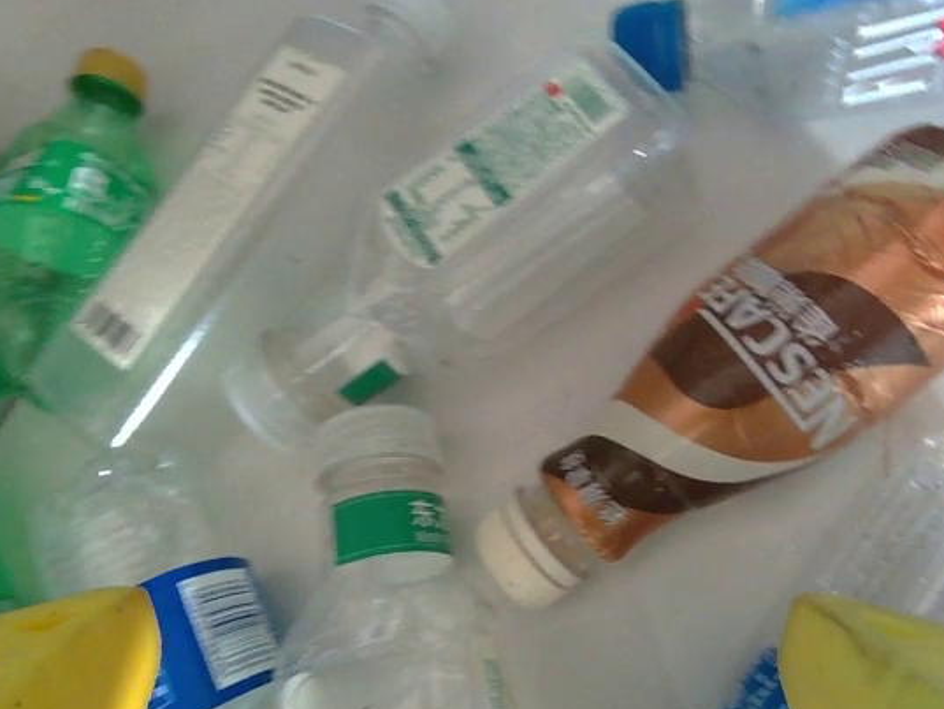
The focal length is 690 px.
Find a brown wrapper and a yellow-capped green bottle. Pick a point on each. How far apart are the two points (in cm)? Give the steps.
Brown wrapper: pixel (899, 266), depth ≈ 15.6 cm
Yellow-capped green bottle: pixel (71, 196), depth ≈ 26.8 cm
Gap in the image plane ≈ 25.6 cm
Depth gap = 26.8 − 15.6 = 11.2 cm
Total distance = √(gap in the image plane² + depth gap²) = √(25.6² + 11.2²) = 27.9 cm
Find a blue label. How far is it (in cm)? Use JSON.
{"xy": [220, 644], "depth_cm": 19.6}
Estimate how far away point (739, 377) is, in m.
0.166
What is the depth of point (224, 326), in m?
0.237
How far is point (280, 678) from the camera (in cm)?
18.4
